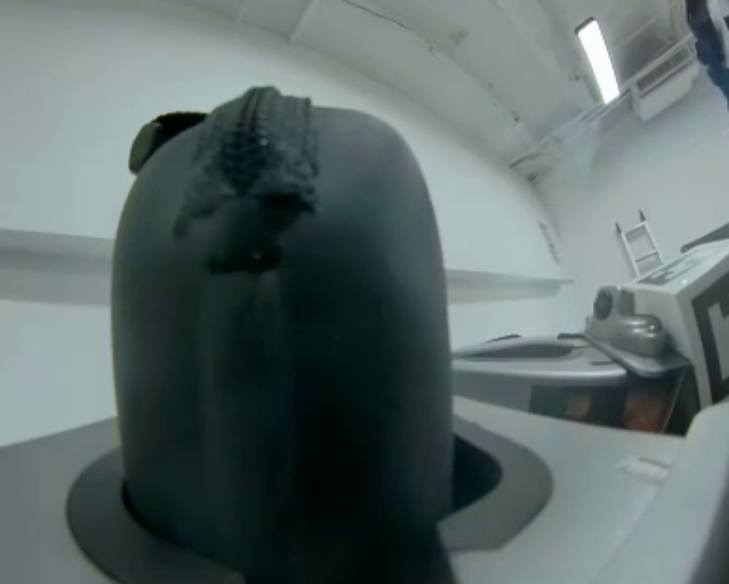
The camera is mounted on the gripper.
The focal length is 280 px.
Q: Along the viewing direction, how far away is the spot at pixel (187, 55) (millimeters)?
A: approximately 903 millimeters
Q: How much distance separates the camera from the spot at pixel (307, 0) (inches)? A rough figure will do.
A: approximately 49 inches
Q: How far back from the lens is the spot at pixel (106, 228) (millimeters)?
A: approximately 574 millimeters
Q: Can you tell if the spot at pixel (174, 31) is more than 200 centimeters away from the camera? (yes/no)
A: no
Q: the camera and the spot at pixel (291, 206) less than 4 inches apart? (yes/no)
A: yes
